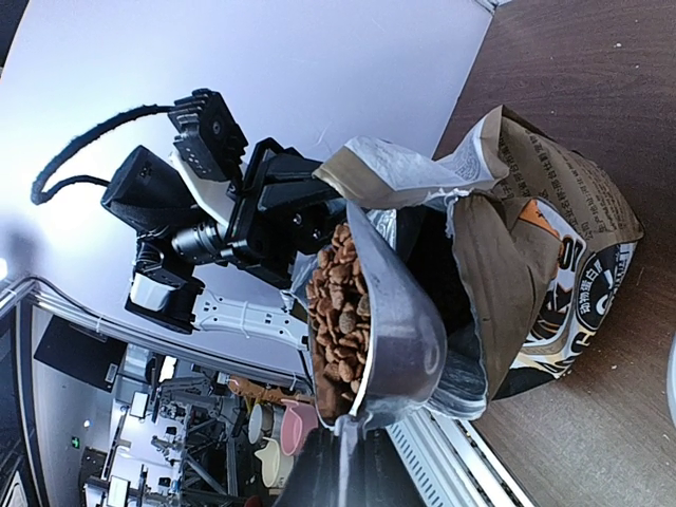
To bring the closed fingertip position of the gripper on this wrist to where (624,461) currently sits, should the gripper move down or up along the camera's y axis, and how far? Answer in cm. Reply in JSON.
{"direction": "down", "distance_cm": 12.7}

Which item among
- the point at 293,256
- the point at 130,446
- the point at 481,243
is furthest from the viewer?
the point at 130,446

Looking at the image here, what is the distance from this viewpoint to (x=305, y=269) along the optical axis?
0.829ft

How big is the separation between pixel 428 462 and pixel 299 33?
75.4 cm

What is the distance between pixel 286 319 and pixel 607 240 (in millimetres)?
449

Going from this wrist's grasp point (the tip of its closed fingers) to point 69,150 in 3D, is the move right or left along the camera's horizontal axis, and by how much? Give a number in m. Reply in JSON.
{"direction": "left", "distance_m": 0.155}

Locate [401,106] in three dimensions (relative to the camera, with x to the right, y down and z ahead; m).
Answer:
(0.121, -0.299, 0.694)

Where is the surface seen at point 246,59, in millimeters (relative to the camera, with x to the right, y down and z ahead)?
(-182, -360, 593)

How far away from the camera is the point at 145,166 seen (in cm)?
24.0

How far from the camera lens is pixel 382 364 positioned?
11.2 cm

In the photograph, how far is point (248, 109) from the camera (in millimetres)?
624

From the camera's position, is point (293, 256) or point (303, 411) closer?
point (293, 256)

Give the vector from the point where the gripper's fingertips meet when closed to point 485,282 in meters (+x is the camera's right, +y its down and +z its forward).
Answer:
(0.061, -0.041, 0.056)

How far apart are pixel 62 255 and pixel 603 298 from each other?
87.4 cm

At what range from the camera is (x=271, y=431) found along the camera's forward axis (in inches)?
33.40

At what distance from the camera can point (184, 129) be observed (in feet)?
0.560

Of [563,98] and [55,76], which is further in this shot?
[55,76]

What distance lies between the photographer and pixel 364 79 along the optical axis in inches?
26.04

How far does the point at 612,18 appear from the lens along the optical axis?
0.330 metres

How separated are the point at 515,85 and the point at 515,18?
188 mm

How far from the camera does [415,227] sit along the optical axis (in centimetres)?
22.1

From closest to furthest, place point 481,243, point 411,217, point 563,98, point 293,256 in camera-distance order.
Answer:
point 481,243, point 411,217, point 293,256, point 563,98

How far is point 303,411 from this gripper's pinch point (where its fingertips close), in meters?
0.696

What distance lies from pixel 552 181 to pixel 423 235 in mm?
102

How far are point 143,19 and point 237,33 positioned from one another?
0.193 m

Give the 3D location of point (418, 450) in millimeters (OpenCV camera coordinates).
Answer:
(106, 278, 441)

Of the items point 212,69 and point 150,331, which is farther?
point 150,331
